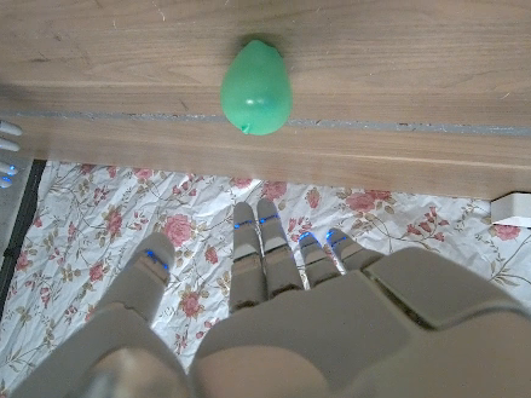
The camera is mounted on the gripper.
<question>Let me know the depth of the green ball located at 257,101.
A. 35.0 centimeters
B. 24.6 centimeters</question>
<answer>B</answer>
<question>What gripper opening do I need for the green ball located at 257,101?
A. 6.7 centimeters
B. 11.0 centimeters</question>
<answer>A</answer>
